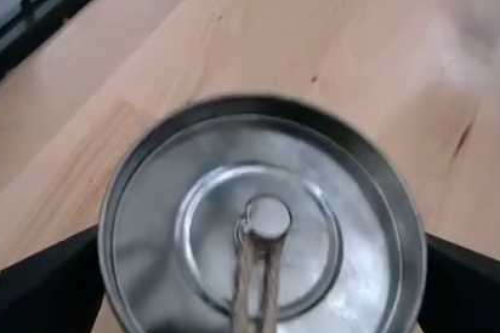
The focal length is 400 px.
The end-effector-frame vertical offset from the gripper line to the metal lid at pixel (266, 222) comes out to 1.7 cm up.
